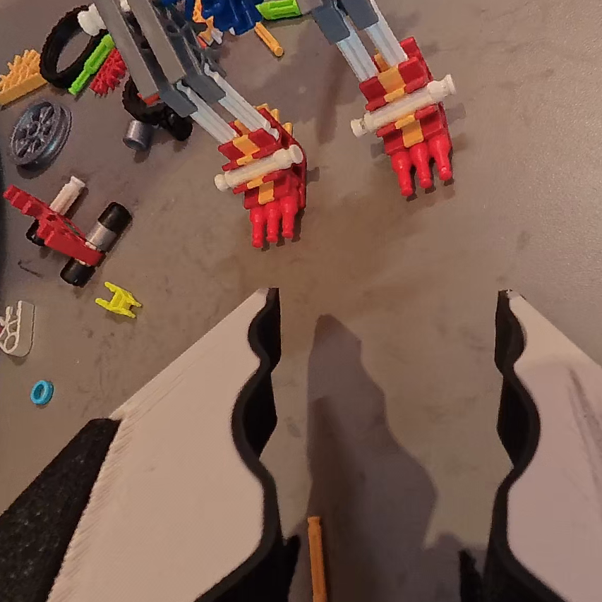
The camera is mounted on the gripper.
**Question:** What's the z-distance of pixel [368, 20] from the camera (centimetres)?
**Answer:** 15.6 centimetres

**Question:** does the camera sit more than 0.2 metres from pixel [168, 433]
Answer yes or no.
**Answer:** No

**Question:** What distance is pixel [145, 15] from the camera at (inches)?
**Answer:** 6.6 inches

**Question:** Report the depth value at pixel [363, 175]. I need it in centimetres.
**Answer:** 19.4 centimetres

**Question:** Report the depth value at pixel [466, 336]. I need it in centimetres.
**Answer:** 15.2 centimetres

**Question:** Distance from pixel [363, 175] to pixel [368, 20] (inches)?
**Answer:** 2.0 inches

